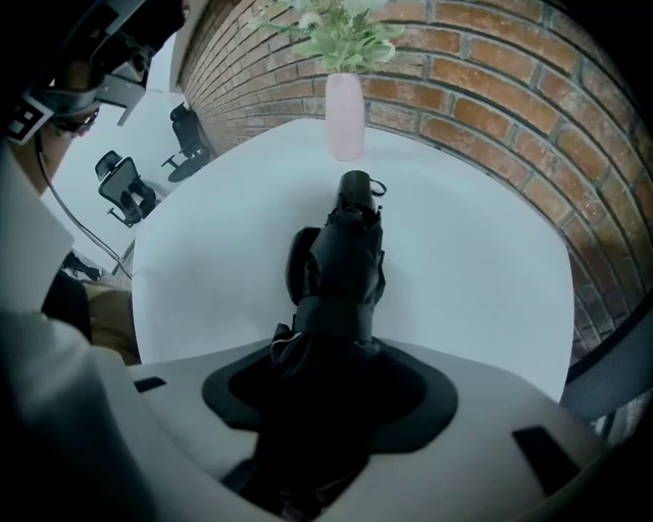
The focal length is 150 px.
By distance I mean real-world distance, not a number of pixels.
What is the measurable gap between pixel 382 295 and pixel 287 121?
0.678m

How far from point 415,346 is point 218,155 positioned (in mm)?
2252

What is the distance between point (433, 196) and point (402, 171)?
63 millimetres

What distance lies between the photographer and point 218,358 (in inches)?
4.74

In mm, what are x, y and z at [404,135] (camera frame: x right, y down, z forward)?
(171, -284, 267)

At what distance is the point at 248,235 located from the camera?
16.8 centimetres

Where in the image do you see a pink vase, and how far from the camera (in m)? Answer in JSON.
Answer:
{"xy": [344, 118], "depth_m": 0.167}

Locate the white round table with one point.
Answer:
(480, 264)

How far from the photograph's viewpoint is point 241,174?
0.799 feet

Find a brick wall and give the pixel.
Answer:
[491,93]

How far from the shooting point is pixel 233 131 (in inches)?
29.94

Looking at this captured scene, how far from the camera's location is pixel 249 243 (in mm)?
161

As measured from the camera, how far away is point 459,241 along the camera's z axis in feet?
0.452

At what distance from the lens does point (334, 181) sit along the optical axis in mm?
198

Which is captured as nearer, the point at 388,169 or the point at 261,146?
the point at 388,169

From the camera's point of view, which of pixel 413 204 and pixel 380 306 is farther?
pixel 413 204

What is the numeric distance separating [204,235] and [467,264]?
1.050ft

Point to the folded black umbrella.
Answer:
(342, 264)

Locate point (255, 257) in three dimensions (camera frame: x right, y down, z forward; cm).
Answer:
(-7.6, -0.4, 15.1)

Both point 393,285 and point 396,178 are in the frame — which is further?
point 396,178

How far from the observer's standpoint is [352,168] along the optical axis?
8.43 inches
